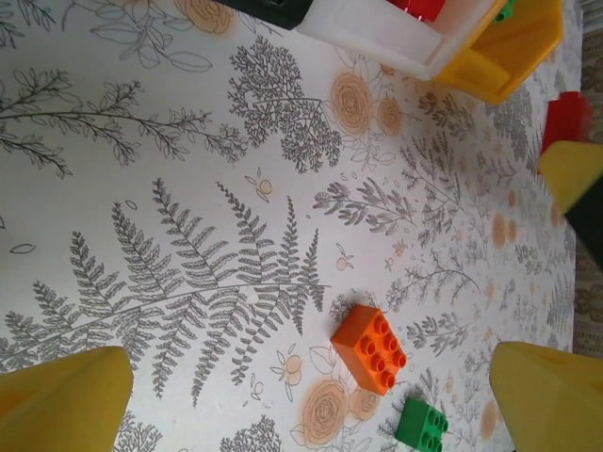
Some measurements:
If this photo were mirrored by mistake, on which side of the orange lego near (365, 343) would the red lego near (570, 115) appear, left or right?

left

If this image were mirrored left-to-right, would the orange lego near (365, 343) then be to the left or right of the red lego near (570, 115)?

right

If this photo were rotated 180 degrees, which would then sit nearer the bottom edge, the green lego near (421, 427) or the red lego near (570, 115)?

the red lego

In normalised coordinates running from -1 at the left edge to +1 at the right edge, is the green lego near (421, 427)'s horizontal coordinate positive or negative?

positive

